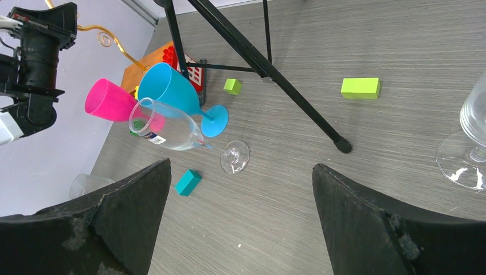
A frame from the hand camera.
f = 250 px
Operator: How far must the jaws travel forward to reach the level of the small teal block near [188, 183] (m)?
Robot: around 0.163 metres
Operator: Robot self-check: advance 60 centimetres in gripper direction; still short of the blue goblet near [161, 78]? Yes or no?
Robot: no
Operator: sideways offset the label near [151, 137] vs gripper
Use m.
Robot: left by 0.117 metres
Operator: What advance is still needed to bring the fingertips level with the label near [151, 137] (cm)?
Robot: around 12.0 centimetres
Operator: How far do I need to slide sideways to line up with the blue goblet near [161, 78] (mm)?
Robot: left by 149 millimetres
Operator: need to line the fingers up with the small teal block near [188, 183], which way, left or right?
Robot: left
